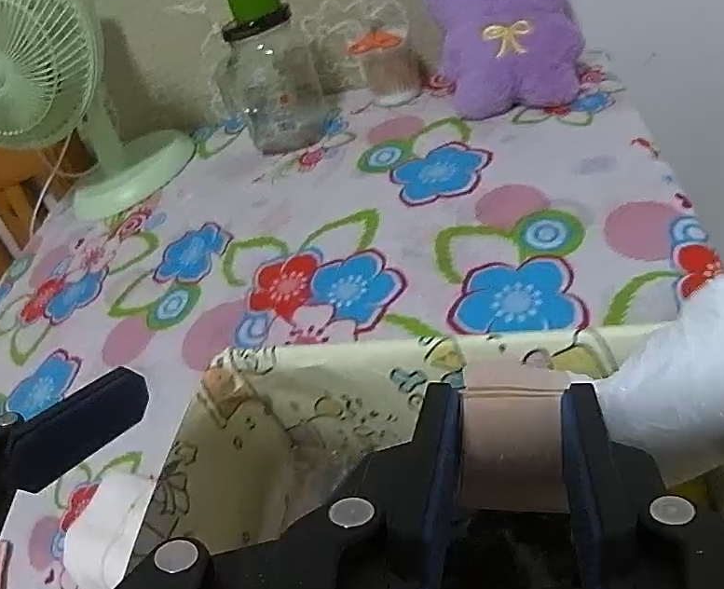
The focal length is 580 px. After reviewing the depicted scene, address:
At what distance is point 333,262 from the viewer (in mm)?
412

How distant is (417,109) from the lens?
22.28 inches

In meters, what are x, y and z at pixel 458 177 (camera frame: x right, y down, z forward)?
(0.076, -0.093, 0.446)

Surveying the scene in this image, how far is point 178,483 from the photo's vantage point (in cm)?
18.0

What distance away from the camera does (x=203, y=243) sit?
489 millimetres

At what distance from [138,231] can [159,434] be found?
0.918ft

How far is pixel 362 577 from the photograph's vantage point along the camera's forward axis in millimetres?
75

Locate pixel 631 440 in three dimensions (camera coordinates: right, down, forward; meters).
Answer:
(0.054, 0.031, 0.107)

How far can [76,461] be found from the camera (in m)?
0.15

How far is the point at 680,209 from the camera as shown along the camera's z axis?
34.0cm

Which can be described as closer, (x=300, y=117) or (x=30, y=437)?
(x=30, y=437)

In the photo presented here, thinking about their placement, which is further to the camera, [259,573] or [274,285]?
[274,285]

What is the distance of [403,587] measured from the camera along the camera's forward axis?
72 millimetres

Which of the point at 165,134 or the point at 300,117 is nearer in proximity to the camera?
the point at 300,117

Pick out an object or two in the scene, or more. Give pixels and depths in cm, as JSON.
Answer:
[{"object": "roll", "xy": [717, 374], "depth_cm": 9.3}]

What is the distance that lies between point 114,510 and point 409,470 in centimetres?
24.4

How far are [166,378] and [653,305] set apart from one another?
1.022ft

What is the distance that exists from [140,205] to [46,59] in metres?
0.20
